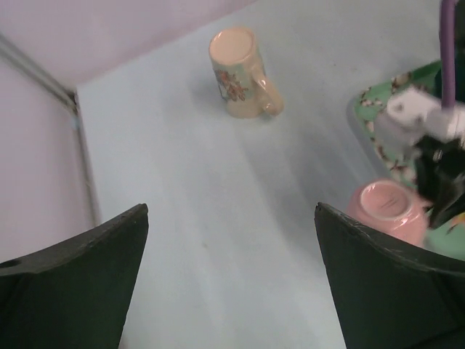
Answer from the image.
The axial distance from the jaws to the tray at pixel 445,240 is 10.2 centimetres.
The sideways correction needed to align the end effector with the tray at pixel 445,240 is 30.2 centimetres right.
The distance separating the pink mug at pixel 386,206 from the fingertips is 19.7 centimetres.
